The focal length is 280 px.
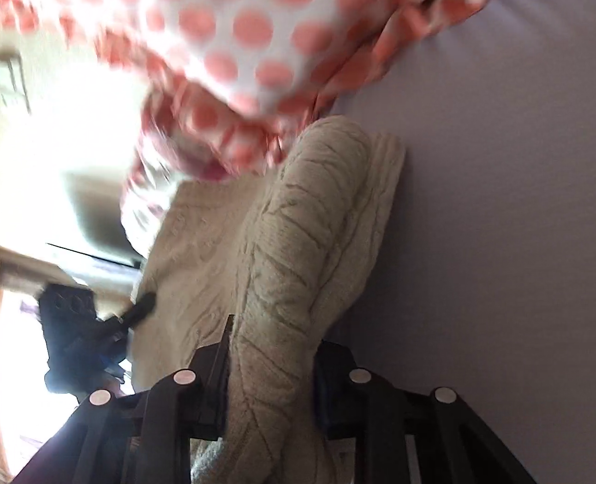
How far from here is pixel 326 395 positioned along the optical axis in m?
0.076

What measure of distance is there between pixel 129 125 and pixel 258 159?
0.324m

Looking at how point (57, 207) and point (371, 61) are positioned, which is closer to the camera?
point (371, 61)

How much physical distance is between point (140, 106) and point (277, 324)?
460mm

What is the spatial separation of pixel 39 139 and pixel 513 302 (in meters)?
0.785

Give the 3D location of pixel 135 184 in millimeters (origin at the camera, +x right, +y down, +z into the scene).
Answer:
(-240, -88, 370)

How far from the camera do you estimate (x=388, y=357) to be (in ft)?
0.381

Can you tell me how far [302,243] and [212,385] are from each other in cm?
5.6

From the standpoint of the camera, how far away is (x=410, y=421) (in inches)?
2.58

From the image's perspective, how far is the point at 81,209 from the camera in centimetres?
81.7

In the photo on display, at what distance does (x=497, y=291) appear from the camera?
0.084 metres

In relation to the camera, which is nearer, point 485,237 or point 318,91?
point 485,237

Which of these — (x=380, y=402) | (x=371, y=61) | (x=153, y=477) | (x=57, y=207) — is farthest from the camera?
(x=57, y=207)

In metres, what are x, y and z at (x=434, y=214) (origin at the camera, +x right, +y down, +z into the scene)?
(0.061, -0.013, 0.116)

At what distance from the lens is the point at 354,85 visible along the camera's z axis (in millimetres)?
180

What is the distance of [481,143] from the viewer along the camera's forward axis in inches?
3.94

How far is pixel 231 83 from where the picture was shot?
0.611 ft

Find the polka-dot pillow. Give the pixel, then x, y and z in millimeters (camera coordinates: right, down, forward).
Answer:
[227,30], at (-42, -140, 145)
